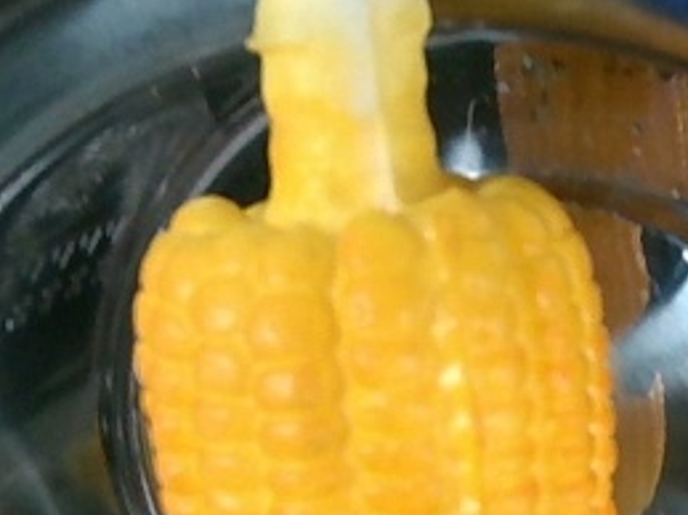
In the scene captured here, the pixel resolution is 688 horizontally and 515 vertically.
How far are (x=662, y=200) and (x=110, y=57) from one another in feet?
0.35

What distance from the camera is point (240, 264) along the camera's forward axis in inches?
4.10

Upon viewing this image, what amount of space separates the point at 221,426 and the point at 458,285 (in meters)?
0.03

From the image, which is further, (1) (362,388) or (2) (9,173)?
(2) (9,173)

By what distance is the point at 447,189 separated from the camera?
112mm

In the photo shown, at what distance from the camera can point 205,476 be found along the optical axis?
10.5 centimetres

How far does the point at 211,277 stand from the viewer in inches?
4.10

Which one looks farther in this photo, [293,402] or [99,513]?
[99,513]

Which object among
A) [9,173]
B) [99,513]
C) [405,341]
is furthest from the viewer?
[99,513]

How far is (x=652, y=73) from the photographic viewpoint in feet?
0.54

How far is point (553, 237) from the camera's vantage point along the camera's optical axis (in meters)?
0.11

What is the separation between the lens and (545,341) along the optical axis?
0.340 ft

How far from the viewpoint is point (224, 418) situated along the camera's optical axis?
103 mm

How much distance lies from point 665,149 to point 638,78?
0.065 ft

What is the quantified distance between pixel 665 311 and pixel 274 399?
13.3 cm

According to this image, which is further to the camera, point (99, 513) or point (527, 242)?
point (99, 513)

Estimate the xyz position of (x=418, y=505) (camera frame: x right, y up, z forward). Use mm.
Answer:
(7, -25, 102)

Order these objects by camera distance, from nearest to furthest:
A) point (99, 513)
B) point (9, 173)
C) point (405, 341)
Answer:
point (405, 341) < point (9, 173) < point (99, 513)

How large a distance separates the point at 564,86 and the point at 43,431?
11.6 centimetres

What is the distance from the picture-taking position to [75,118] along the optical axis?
147 mm

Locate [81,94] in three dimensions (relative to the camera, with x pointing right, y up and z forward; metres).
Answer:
(-0.033, 0.021, 0.144)

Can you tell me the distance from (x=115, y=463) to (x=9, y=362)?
0.115ft

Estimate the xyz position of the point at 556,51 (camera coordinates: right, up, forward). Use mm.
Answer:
(35, 33, 169)
